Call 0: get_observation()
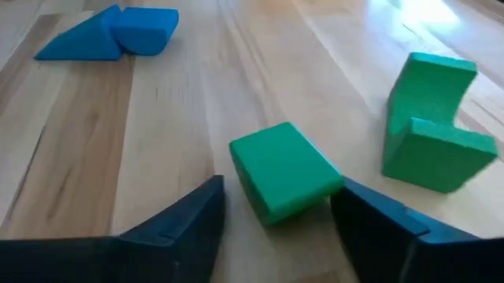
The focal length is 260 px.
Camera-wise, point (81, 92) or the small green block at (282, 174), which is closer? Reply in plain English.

Depth-wise, of point (81, 92) and the small green block at (282, 174), the nearer is the small green block at (282, 174).

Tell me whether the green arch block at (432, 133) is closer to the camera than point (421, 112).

Yes

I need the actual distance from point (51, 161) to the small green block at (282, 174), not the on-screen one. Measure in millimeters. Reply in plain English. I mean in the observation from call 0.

The small green block at (282, 174) lies at a distance from point (51, 161) of about 114 millimetres.

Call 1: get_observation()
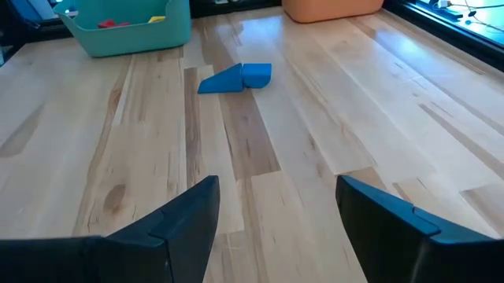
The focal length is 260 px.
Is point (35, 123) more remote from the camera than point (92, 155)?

Yes

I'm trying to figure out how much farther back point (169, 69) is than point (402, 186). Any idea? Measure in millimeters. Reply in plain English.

The front-to-back separation from point (402, 186) back to point (169, 69) is 173 millimetres.

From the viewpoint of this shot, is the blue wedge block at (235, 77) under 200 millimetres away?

No

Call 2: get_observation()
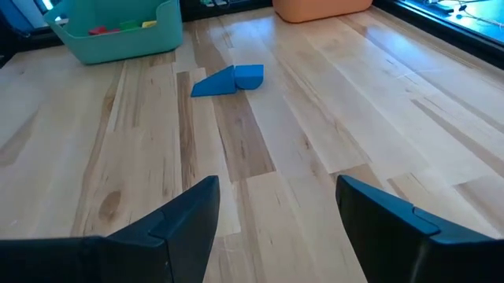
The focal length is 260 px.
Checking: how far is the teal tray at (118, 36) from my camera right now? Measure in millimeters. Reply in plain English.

The depth of the teal tray at (118, 36) is 406 millimetres.

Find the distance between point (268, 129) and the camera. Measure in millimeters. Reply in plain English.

From the lens, point (268, 129) is about 280 millimetres away.

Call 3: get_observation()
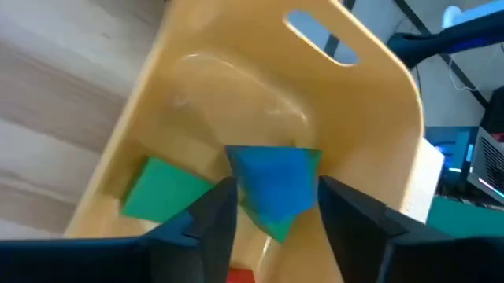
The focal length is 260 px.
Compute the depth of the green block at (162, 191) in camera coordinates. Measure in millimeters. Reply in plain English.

The camera is separated from the green block at (162, 191) by 141 millimetres.

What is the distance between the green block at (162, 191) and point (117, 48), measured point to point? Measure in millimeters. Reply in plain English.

The estimated distance from point (117, 48) to the green block at (162, 191) is 82 millimetres.

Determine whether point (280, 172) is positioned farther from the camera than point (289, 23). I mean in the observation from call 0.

No

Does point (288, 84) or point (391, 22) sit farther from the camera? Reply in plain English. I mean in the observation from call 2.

Of point (288, 84) and point (391, 22), the one sitting further away is point (391, 22).

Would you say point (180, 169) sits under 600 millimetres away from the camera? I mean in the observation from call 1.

Yes

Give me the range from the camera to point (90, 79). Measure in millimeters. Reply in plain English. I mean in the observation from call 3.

Along the camera's viewing axis, point (90, 79) is 134 millimetres out.

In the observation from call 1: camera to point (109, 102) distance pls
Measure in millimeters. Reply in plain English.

The distance from the camera to point (109, 102) is 340 millimetres.

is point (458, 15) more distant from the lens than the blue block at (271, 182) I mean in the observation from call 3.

Yes

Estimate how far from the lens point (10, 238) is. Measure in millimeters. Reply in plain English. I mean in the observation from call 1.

Point (10, 238) has a depth from the camera of 207 millimetres.

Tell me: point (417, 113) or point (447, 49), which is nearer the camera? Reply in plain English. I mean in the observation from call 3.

Measured from the camera, the closer of point (417, 113) and point (447, 49) is point (417, 113).

